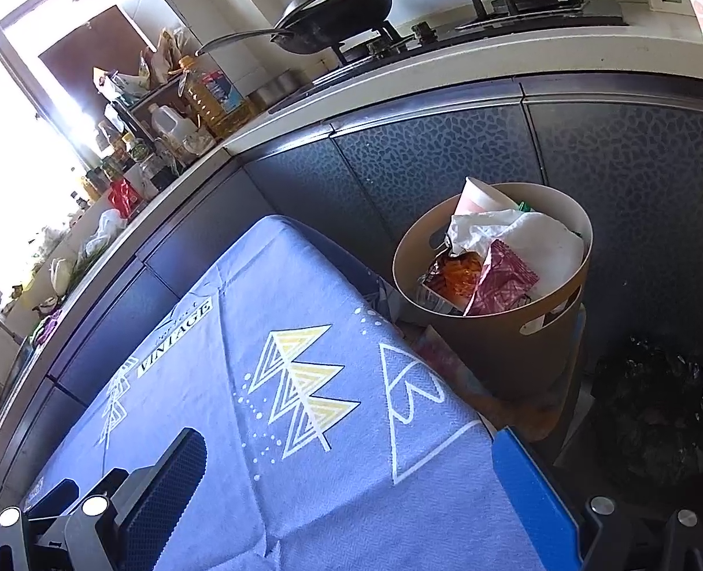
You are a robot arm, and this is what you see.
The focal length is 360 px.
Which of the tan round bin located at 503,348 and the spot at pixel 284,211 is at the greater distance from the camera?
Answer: The spot at pixel 284,211
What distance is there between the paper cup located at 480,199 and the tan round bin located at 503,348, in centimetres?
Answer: Approximately 15.8 centimetres
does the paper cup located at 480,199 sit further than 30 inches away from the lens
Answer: No
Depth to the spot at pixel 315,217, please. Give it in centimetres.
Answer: Approximately 90.4 centimetres
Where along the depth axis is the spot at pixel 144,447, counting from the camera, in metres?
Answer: Approximately 0.330 metres
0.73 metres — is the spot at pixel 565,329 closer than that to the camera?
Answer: Yes
